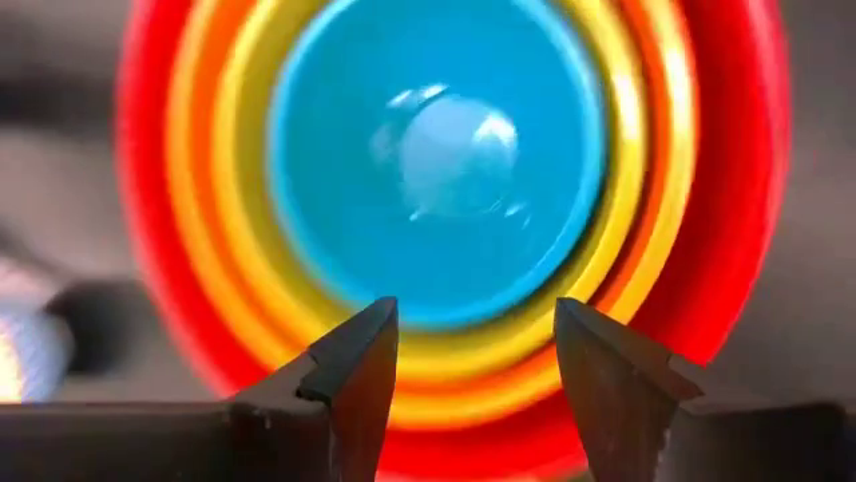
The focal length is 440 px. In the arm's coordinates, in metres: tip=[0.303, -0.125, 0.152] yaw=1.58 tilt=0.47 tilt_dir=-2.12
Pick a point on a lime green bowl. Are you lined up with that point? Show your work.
Lime green bowl: pixel (234, 201)
Going straight down, the gripper lands at: (537, 262)
Error right in the image ≈ -0.147 m
Error up in the image ≈ 0.027 m
Image right, in the arm's axes = (cos(yaw), sin(yaw)) = (cos(1.58), sin(1.58)) = (-0.009, 1.000)
Image up, in the arm's axes = (-sin(yaw), cos(yaw)) = (-1.000, -0.009)
Move = error right × image right + error up × image up = -0.147 × (-0.009, 1.000) + 0.027 × (-1.000, -0.009) = (-0.026, -0.147) m
New position = tip + move = (0.303, -0.125) + (-0.026, -0.147) = (0.277, -0.272) m
Length of the move = √((-0.026)² + (-0.147)²) = 0.149 m
Lined up (within 0.02 m)? 0.149 ≥ 0.02, so no
